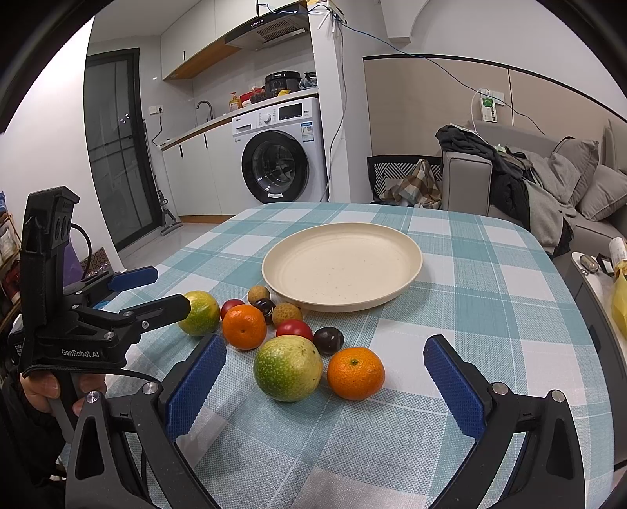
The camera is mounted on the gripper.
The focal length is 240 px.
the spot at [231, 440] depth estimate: 13.3 centimetres.
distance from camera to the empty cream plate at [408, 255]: 30.2 centimetres.
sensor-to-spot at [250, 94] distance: 158.8 centimetres.
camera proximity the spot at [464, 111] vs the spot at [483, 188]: The spot at [483, 188].
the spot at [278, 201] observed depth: 139.1 centimetres.
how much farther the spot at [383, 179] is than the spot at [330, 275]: 137.5 centimetres.
